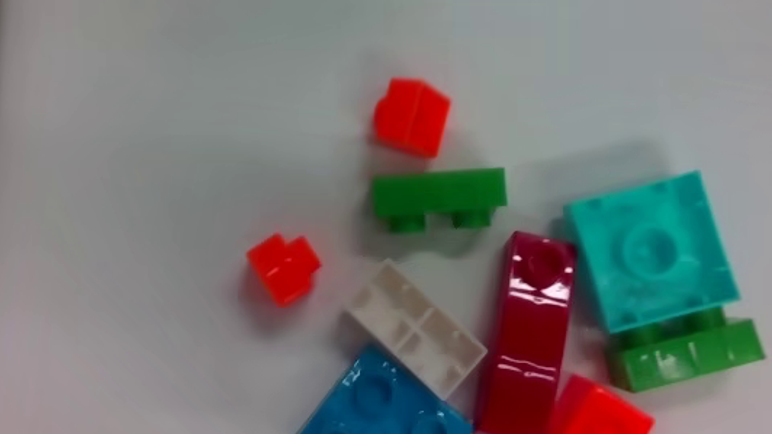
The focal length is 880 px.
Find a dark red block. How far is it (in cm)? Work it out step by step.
Location: (520, 378)
Edge pixels: (495, 335), (563, 348)
Span in pixels = √((563 − 495)² + (348 − 335)²) = 69 px
Actual span ≈ 1.6 cm
Depth = focal length × actual span / span in pixels = 880 × 1.6 / 69 = 20.4 cm
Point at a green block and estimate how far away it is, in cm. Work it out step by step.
Location: (467, 195)
Edge pixels: (374, 206), (505, 195)
Span in pixels = √((505 − 374)² + (206 − 195)²) = 131 px
Actual span ≈ 3.1 cm
Depth = focal length × actual span / span in pixels = 880 × 3.1 / 131 = 20.8 cm
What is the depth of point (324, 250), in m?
0.22
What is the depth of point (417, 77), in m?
0.23
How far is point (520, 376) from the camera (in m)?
0.20
